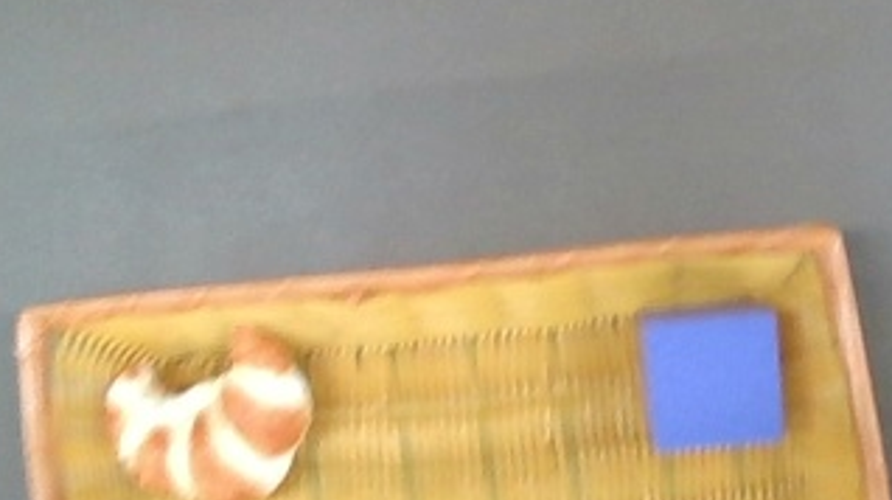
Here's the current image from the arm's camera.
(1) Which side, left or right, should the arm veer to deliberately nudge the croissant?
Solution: left
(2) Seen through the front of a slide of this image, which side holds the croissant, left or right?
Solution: left
